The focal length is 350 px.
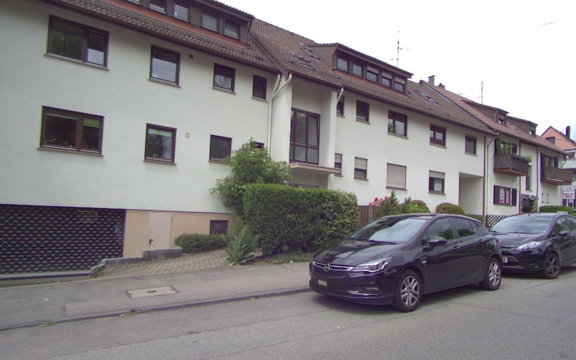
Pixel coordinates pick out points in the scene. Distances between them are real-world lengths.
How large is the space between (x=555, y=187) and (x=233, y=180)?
104 ft

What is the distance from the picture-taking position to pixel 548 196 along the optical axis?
101 feet

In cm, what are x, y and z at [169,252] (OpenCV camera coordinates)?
(-384, 223, 1094)

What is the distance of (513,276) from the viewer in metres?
7.64

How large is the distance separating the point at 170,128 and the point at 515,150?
86.0 feet

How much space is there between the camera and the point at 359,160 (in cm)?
1733

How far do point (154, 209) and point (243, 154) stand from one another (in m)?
3.67

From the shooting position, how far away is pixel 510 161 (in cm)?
2476

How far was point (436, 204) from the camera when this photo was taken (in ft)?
67.0

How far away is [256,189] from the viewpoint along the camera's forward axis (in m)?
9.29

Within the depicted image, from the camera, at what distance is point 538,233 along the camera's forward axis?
809 cm

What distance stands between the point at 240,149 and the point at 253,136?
6.31 feet

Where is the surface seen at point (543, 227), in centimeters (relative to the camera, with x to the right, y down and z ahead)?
(587, 105, 817)

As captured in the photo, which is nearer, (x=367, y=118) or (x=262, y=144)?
(x=262, y=144)

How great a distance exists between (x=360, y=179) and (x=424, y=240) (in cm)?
1175

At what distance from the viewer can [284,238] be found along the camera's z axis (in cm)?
976

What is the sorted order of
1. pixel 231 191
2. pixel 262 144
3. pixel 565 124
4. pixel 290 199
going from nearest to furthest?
1. pixel 290 199
2. pixel 231 191
3. pixel 262 144
4. pixel 565 124

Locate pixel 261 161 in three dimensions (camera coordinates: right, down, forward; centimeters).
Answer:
(-107, -71, 1376)

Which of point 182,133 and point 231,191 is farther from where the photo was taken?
point 231,191

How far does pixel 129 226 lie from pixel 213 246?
9.47 feet

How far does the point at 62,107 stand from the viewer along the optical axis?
10544 millimetres

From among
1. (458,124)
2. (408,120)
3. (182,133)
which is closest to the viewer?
(182,133)

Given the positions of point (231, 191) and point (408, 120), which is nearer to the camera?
point (231, 191)
